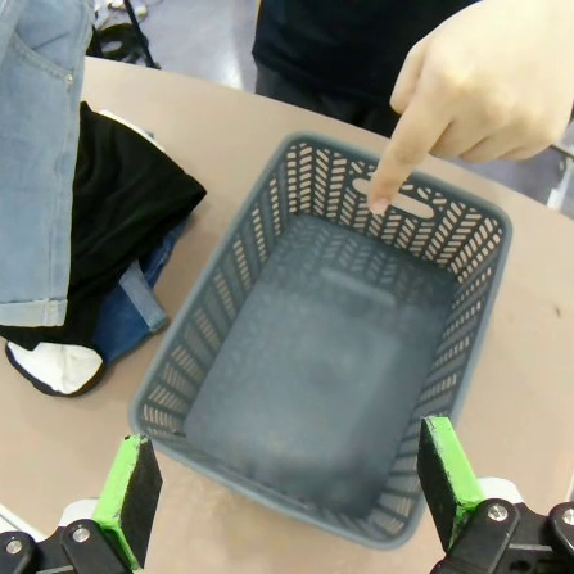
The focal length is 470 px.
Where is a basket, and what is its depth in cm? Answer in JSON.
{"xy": [328, 328], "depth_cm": 47.1}
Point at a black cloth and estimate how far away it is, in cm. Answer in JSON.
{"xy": [134, 193], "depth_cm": 42.0}
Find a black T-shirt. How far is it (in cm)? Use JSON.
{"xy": [342, 48], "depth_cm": 59.6}
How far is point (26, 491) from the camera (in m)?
0.401
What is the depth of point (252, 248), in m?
0.429
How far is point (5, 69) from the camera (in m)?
0.192
